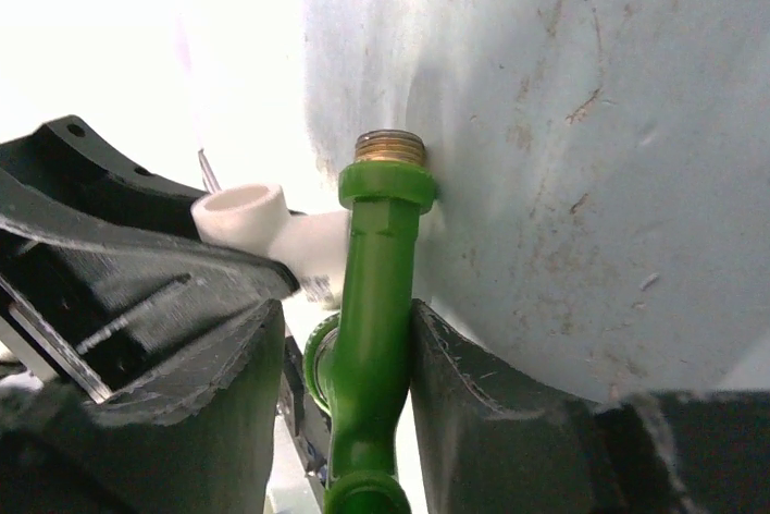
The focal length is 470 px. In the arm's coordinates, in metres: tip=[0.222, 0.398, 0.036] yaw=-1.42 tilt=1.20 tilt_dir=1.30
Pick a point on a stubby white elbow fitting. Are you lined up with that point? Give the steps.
Stubby white elbow fitting: at (246, 222)
Where the gripper would land if lowered vertically: (419, 290)
Error right in the image: about -0.032 m
Error up in the image: about 0.021 m
Image right, in the arm's axes = (cos(yaw), sin(yaw)) = (cos(-1.42), sin(-1.42)) = (0.150, -0.989)
Image up, in the arm's axes = (-sin(yaw), cos(yaw)) = (0.989, 0.150)
Move = error right * image right + error up * image up = -0.032 * (0.150, -0.989) + 0.021 * (0.989, 0.150) = (0.016, 0.035) m
Target = tip + move = (0.222, 0.398) + (0.016, 0.035) = (0.238, 0.433) m
Distance to move = sqrt(0.016^2 + 0.035^2) = 0.038 m
Lined up (within 0.02 m)? 0.038 >= 0.02, so no
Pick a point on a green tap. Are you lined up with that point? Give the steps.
Green tap: at (358, 350)
Where the gripper would land if lowered vertically: (419, 290)
Error right in the image: about 0.026 m, after correcting for the viewing angle (in raw pixels, the point is left of the landing spot)
Error up in the image: about 0.006 m, after correcting for the viewing angle (in raw pixels, the point is below the landing spot)
Image right, in the arm's axes = (cos(yaw), sin(yaw)) = (cos(-1.42), sin(-1.42)) = (0.150, -0.989)
Image up, in the arm's axes = (-sin(yaw), cos(yaw)) = (0.989, 0.150)
Move = error right * image right + error up * image up = 0.026 * (0.150, -0.989) + 0.006 * (0.989, 0.150) = (0.010, -0.025) m
Target = tip + move = (0.222, 0.398) + (0.010, -0.025) = (0.232, 0.373) m
Distance to move = sqrt(0.010^2 + (-0.025)^2) = 0.027 m
Lined up (within 0.02 m)? 0.027 >= 0.02, so no
